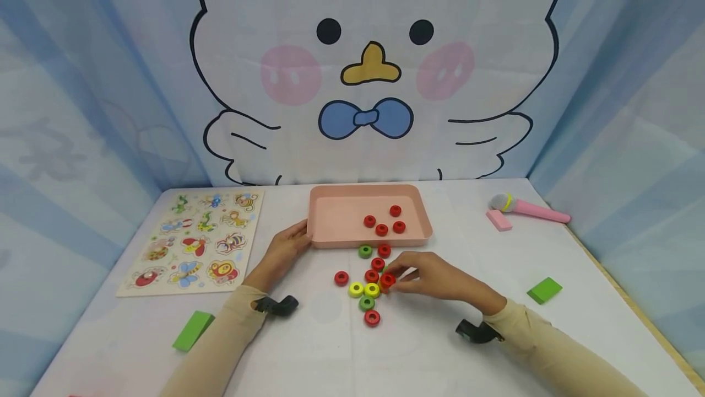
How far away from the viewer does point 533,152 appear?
69.6 cm

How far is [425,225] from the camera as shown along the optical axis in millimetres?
623

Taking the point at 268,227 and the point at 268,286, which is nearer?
the point at 268,286

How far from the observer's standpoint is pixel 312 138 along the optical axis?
0.623 metres

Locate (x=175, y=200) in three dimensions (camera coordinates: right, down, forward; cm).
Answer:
(-43.3, -0.2, 66.1)

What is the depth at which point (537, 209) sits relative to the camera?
2.101 ft

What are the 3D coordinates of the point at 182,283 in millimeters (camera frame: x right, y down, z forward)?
(-317, 174, 506)

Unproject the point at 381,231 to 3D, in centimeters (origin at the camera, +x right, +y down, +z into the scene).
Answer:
(7.0, 7.6, 60.2)

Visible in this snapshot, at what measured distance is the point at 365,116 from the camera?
0.605m

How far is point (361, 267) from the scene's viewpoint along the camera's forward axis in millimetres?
545

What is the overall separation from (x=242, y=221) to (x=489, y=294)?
0.520m

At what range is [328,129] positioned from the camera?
608 millimetres

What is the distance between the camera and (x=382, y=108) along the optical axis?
1.968 ft

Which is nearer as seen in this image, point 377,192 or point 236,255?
point 236,255

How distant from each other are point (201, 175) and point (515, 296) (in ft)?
2.522

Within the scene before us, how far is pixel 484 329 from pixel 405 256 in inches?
6.42

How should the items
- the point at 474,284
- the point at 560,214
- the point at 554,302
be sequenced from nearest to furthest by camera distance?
the point at 474,284 → the point at 554,302 → the point at 560,214

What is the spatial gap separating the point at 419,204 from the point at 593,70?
453 millimetres

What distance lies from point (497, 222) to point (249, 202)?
23.91 inches

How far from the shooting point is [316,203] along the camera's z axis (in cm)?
64.6

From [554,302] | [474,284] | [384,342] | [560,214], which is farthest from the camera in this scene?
[560,214]

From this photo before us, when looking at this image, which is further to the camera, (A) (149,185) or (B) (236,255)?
(A) (149,185)

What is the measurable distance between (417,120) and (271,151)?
35.2 centimetres
